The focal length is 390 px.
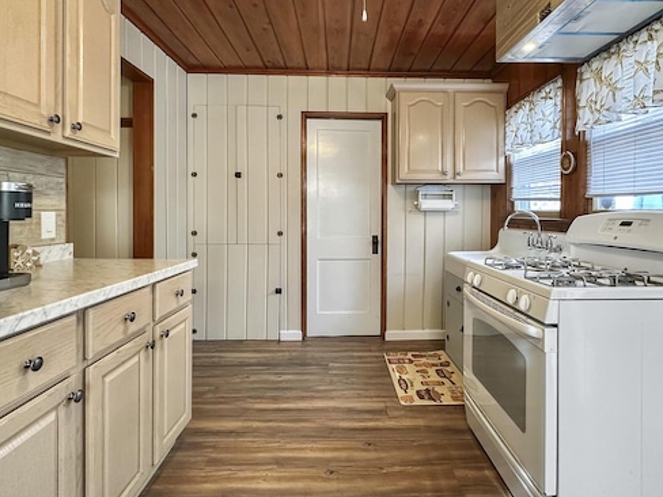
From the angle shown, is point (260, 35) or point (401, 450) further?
point (260, 35)

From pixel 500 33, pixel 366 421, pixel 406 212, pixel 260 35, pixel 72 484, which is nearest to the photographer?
pixel 72 484

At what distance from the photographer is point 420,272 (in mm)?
3618

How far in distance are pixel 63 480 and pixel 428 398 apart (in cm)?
194

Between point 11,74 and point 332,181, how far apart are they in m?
2.53

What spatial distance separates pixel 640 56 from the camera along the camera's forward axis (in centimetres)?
160

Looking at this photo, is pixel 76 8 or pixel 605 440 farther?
pixel 76 8

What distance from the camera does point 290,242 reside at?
3609mm

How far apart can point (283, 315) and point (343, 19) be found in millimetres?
2484

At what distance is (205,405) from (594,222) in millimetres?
2427

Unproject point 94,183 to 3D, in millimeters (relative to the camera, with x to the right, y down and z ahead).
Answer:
(-1810, -509, 3087)

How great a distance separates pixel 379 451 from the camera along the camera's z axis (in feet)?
6.65

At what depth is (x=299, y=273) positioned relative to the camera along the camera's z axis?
143 inches

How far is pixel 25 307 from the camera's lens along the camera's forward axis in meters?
1.03

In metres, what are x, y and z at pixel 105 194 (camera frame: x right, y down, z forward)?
(-1.73, -0.43, 3.10)

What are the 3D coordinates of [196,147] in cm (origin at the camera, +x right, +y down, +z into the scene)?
(-120, -92, 353)

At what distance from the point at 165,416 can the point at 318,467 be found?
74 centimetres

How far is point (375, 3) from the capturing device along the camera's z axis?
7.39ft

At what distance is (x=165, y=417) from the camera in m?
1.81

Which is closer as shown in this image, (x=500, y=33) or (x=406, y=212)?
(x=500, y=33)

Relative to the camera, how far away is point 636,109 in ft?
5.46

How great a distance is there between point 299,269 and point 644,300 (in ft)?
8.88

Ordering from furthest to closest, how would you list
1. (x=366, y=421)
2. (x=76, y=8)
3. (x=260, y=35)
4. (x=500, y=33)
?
(x=260, y=35) > (x=366, y=421) > (x=500, y=33) > (x=76, y=8)
